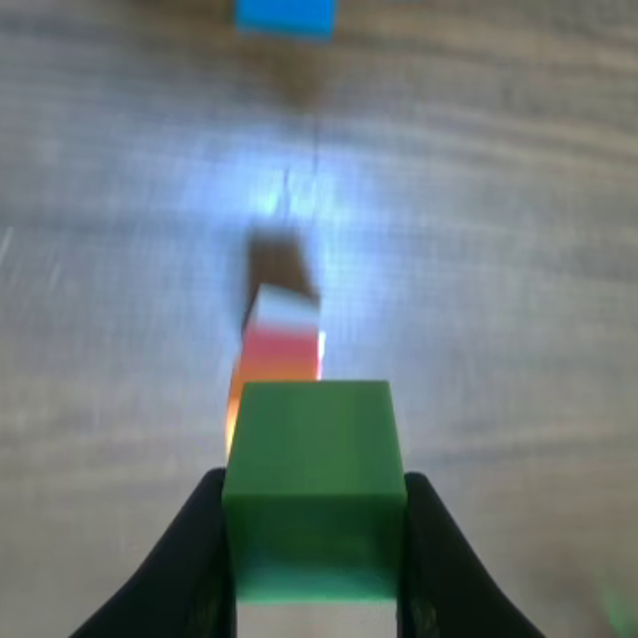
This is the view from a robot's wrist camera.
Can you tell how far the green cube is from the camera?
0.084 m
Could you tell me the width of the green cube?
0.026 m
